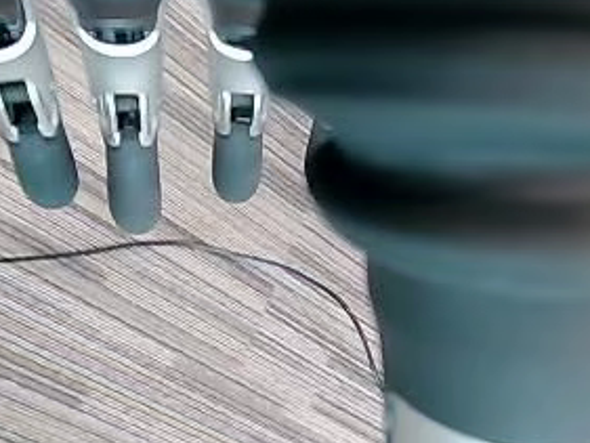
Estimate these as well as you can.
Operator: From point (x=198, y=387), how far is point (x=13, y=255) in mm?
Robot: I'd say 234 mm.
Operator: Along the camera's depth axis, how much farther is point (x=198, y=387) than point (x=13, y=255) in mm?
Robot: Just about 104 mm.
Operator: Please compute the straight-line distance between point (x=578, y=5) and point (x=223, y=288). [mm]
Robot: ~655 mm
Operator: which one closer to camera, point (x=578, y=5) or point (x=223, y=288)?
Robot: Going with point (x=578, y=5).
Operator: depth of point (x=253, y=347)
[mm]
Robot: I'd estimate 698 mm.
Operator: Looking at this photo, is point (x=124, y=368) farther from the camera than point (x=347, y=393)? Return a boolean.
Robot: false
